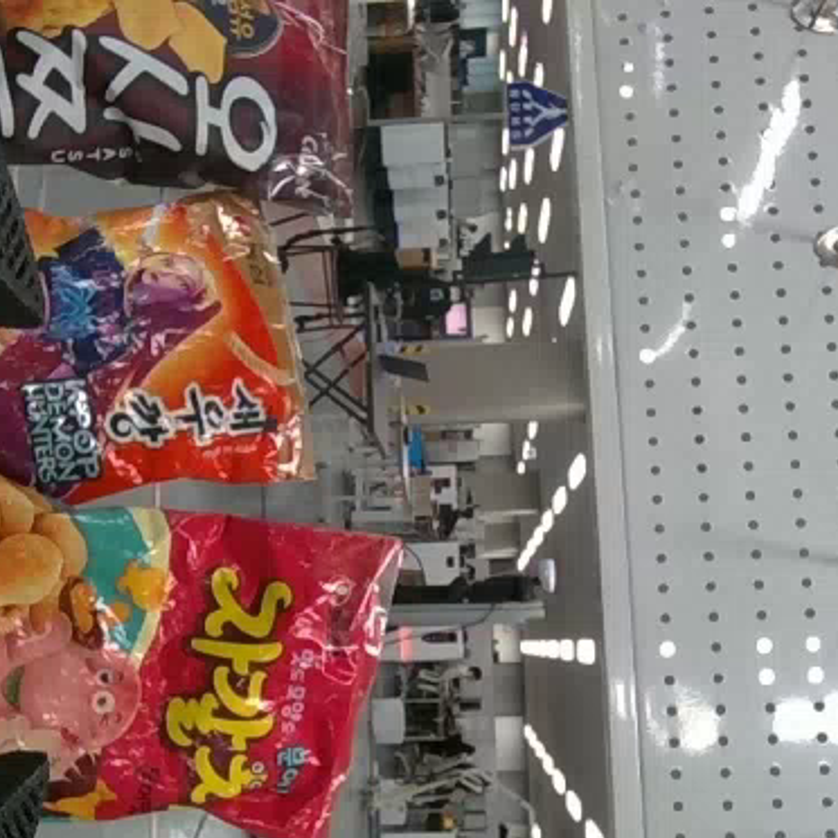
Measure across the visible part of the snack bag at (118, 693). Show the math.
Actual span ≈ 15.0 cm
Edge pixels: (95, 818), (153, 510)
Apparent span = √((153 - 95)² + (818 - 510)²) = 313 px
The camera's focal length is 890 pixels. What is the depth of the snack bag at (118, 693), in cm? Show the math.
Distance = focal length × actual span / apparent span = 890 × 15.0 / 313 = 42.7 cm
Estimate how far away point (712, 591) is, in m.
0.463
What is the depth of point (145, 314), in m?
0.448
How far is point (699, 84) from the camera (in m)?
0.498
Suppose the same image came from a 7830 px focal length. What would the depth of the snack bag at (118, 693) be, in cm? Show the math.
Distance = focal length × actual span / apparent span = 7830 × 15.0 / 313 = 375.2 cm
